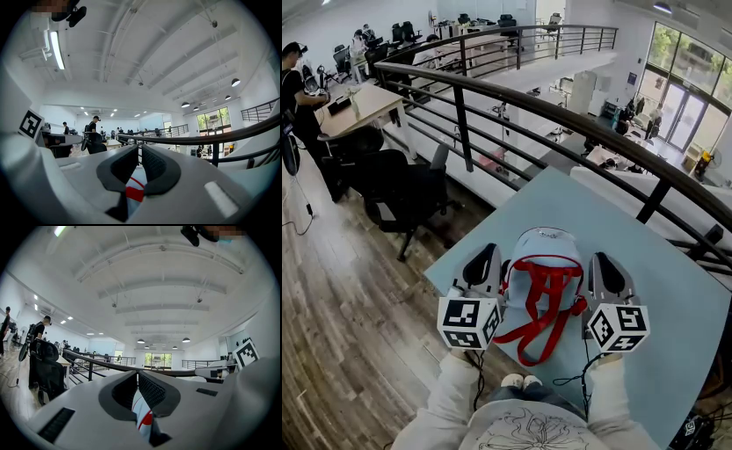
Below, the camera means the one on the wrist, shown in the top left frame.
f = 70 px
### dist the spot at 107,68 to the spot at 123,85? I need it in centimeters. Format: JSON
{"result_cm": 142}

### What's the distance to the spot at 148,102 from the camera position? I need it in centimeters. Format: JSON
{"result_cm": 424}

### For this image, determine the depth of the spot at 107,68. I need it in centimeters. Format: JSON
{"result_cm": 214}

### Is it more than 300 cm from the camera to the spot at 191,120? Format: JSON
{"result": true}

### Based on this photo, what's the distance between the spot at 172,97 and the spot at 141,53? I need it in centimeters. Format: JSON
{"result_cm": 462}

### Does the spot at 97,83 or the spot at 172,97 sit farther from the camera? Format: JSON
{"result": "spot at 172,97"}

### Depth to the spot at 123,85, please. I need it in centimeters. Format: JSON
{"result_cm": 350}

### Judging from the image, how far is the spot at 97,83 from the spot at 191,120? I need it in centimeters. Format: JSON
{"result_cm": 913}

